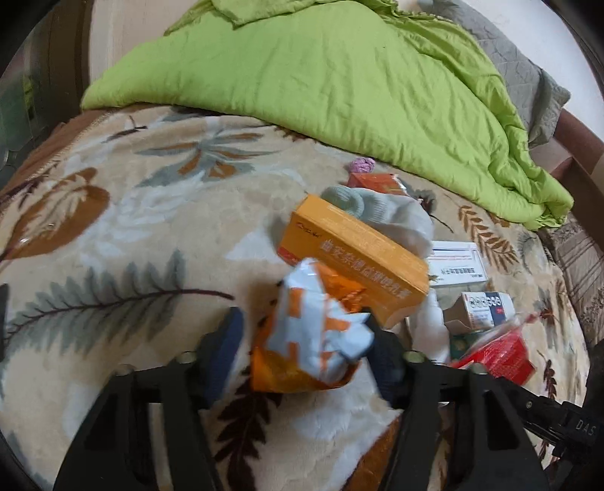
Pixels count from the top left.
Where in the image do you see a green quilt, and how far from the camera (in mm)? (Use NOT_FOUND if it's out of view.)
(321, 87), 292 mm

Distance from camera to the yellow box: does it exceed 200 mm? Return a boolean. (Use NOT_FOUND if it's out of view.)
false

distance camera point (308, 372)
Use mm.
91

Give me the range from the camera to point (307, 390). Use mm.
100

